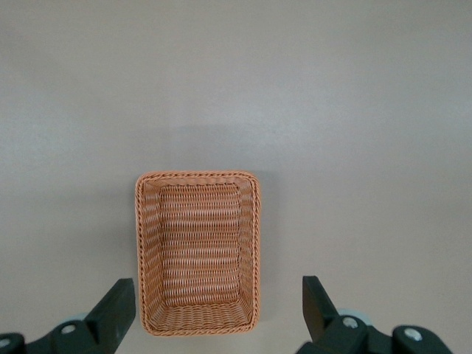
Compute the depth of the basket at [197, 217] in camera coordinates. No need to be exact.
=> ~25 in
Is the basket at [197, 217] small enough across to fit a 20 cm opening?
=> nope
